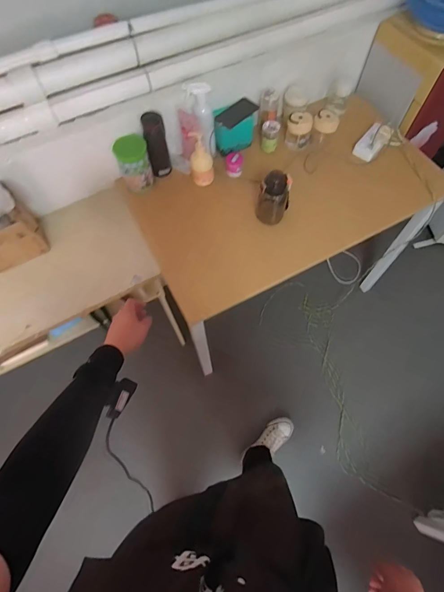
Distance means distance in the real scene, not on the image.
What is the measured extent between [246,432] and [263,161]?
3.822ft

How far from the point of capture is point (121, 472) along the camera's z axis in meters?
0.668

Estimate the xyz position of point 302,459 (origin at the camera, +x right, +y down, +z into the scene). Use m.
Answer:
(0.342, 0.692, 1.414)

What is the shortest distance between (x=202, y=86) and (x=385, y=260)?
1.040 metres

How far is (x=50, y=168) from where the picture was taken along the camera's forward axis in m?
1.041

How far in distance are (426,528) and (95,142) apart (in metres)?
1.727

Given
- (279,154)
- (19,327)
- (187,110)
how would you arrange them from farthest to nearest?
(279,154), (187,110), (19,327)

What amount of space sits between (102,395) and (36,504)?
0.162 metres

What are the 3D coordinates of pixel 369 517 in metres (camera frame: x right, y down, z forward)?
(0.560, 0.840, 1.262)

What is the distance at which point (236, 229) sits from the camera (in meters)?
1.055

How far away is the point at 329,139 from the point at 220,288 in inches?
25.67

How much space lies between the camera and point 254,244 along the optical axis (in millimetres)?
1081

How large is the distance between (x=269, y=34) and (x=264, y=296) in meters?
1.045

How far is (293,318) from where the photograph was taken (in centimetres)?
164.5

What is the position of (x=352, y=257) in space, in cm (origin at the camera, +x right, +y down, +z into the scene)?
(64.3, -18.9, 164.4)

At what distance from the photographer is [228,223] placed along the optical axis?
1044mm

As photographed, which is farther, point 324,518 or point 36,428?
point 324,518

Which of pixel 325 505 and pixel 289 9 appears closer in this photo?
pixel 289 9

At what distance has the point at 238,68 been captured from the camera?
3.639 ft

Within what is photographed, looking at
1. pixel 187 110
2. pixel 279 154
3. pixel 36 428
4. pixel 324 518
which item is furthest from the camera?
pixel 324 518

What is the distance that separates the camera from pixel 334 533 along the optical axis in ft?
4.212

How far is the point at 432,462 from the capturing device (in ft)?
4.971

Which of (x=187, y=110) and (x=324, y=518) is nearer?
(x=187, y=110)
